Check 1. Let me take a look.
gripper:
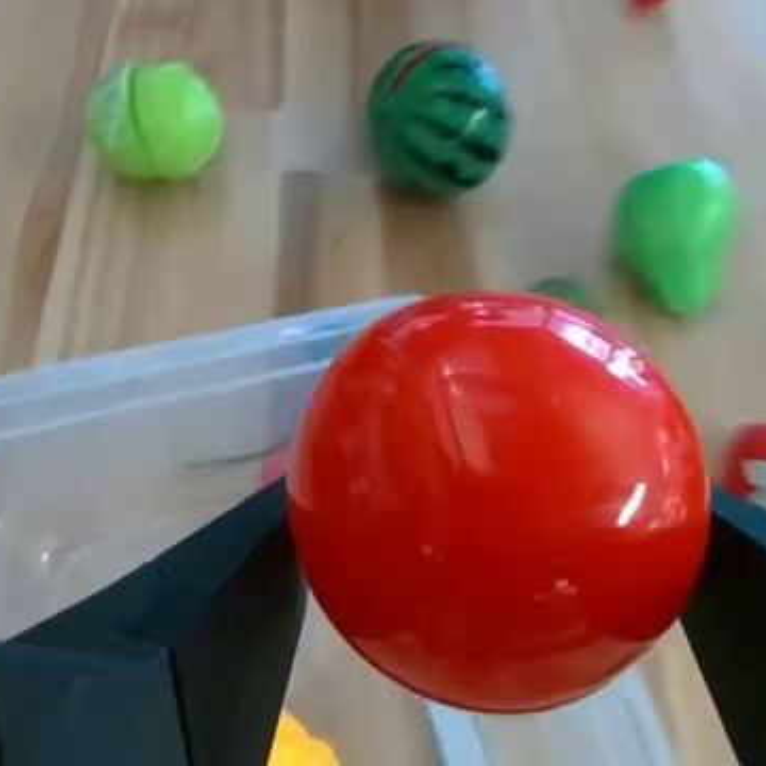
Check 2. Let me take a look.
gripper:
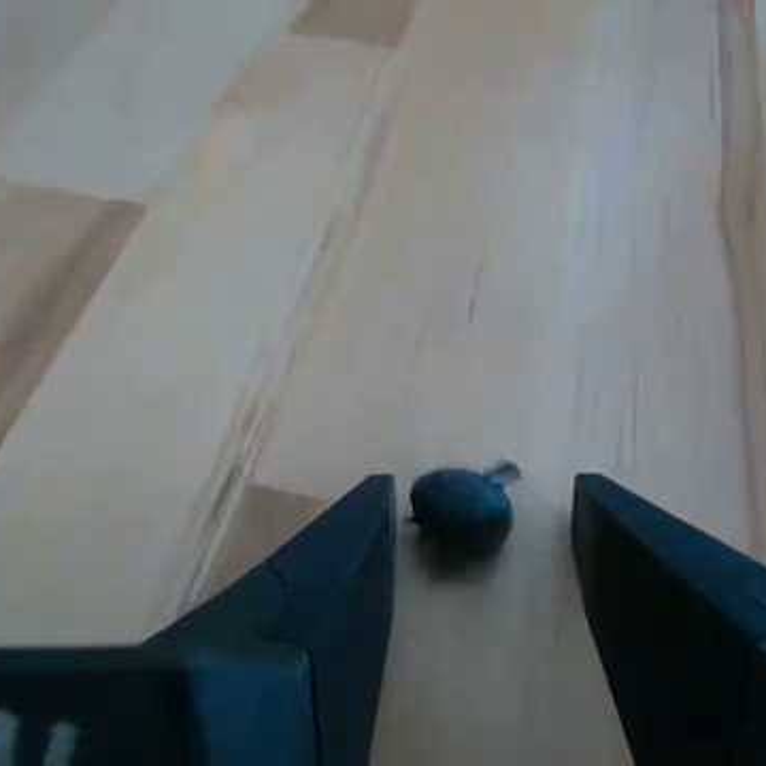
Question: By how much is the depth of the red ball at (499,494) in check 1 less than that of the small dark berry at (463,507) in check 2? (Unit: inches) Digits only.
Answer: 1.2

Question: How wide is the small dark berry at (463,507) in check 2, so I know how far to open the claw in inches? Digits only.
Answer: 0.6

